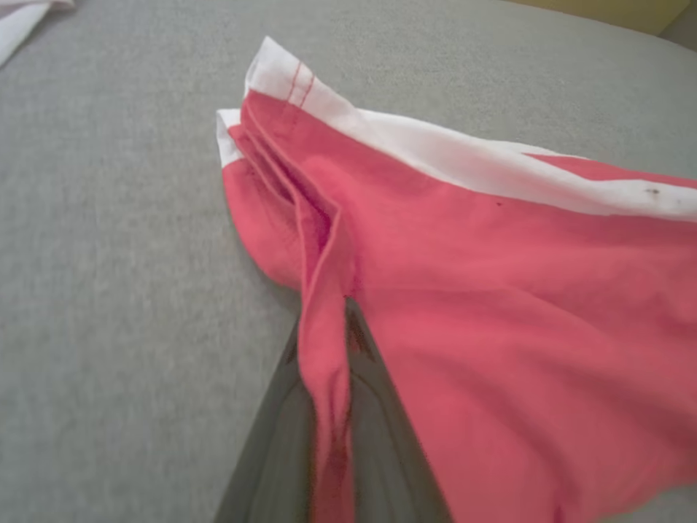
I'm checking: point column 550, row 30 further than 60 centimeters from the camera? No
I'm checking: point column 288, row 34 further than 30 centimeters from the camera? No
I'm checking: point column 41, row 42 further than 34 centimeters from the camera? No
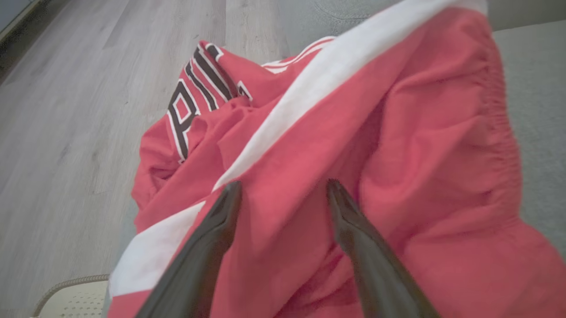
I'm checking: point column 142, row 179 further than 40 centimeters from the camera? No
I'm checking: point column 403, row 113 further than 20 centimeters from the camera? No
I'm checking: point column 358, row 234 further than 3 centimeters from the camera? Yes
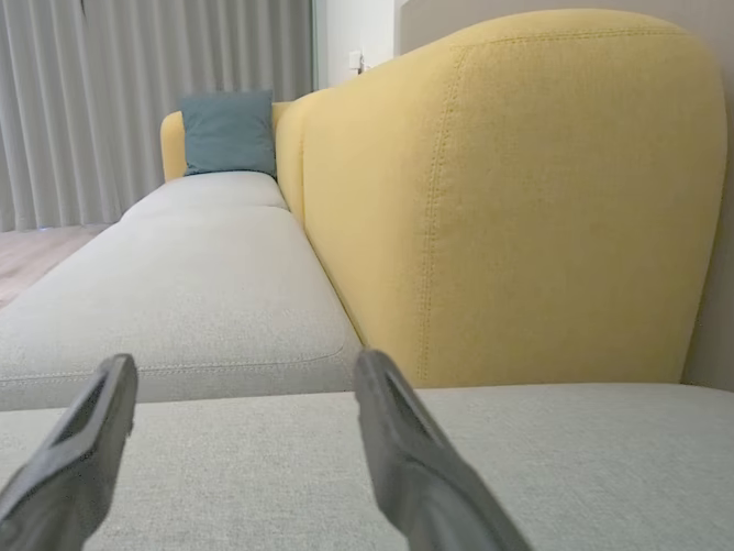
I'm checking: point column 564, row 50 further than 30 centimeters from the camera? Yes
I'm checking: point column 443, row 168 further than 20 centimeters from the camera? Yes
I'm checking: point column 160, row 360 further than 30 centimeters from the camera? Yes
